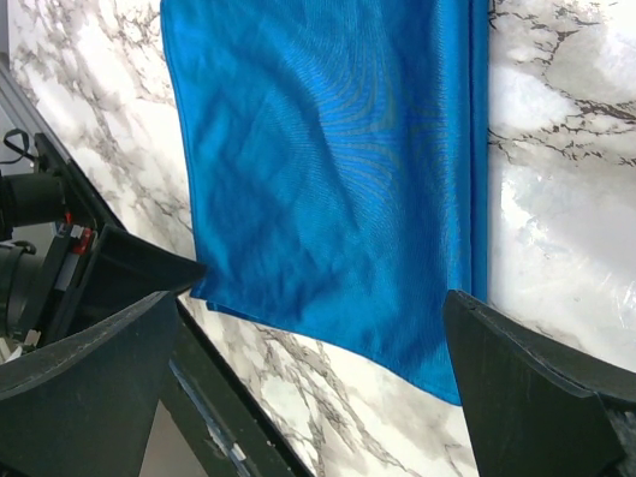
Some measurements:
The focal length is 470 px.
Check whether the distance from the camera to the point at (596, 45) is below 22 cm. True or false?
true
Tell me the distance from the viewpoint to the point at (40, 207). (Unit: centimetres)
55.4 cm
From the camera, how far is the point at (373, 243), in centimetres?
25.9 cm
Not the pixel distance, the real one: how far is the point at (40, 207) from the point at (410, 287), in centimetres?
48.9 cm
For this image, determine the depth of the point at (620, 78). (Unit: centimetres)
16.8 cm
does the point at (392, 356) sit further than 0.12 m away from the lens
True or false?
true
